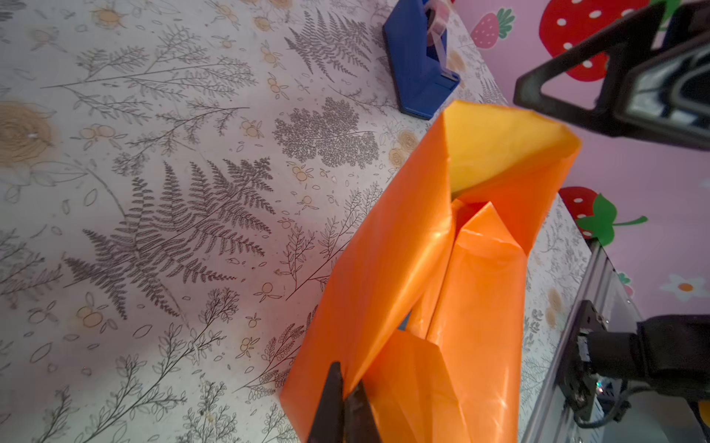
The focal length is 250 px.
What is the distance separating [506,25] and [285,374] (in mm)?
737

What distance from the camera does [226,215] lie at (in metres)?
0.202

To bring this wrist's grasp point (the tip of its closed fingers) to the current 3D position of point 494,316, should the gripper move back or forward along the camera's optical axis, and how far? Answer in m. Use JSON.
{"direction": "forward", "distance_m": 0.031}

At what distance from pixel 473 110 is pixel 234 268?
183mm

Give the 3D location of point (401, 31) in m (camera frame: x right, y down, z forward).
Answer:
(0.078, -0.260, 0.347)

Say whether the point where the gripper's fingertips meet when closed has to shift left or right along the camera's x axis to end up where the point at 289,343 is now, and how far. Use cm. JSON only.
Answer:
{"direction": "left", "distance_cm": 4.6}

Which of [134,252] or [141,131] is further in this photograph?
[141,131]

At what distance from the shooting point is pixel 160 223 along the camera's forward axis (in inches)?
7.07

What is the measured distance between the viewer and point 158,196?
0.602 feet

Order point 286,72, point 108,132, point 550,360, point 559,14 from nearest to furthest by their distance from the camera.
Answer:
point 108,132 < point 286,72 < point 550,360 < point 559,14

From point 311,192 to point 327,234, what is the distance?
42mm

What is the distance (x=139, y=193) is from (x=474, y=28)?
73.3cm

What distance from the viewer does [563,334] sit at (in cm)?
39.7

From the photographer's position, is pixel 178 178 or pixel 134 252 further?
pixel 178 178

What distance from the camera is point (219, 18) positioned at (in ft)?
0.824

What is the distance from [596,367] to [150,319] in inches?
22.24

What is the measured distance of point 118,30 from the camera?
202 millimetres

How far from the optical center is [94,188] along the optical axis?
16.8 centimetres

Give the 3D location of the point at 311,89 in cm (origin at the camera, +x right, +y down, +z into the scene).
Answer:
(-3.9, -15.0, 28.3)

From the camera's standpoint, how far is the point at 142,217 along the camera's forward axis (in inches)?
6.91

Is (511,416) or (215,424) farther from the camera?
(215,424)

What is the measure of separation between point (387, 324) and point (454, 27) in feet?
2.118

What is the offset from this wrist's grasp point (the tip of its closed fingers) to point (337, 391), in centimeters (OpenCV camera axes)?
(-0.3, -0.4, -1.9)

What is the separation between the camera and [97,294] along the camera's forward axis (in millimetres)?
154

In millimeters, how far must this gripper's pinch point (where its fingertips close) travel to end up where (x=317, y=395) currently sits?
28

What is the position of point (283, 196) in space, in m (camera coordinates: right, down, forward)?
(-0.059, -0.029, 0.230)

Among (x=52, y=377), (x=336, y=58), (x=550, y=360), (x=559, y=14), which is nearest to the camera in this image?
(x=52, y=377)
